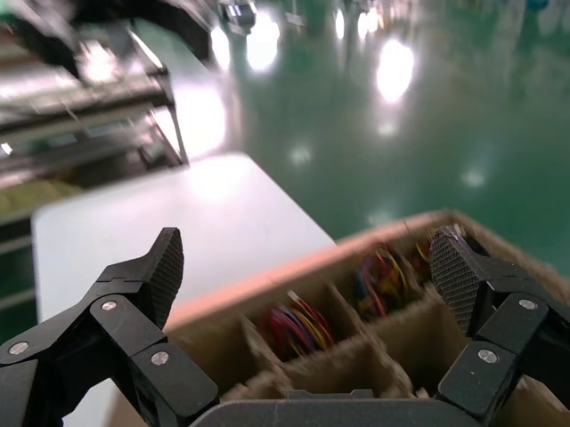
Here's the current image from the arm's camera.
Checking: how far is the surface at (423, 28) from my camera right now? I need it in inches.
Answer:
about 163.1 inches
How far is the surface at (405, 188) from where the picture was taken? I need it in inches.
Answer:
about 81.7 inches
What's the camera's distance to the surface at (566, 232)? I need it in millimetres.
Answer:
about 1803 millimetres
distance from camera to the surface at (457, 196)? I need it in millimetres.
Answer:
about 2023 millimetres
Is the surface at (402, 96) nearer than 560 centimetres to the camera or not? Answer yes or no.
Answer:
yes
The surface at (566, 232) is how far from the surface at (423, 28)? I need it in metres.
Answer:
about 3.118 metres
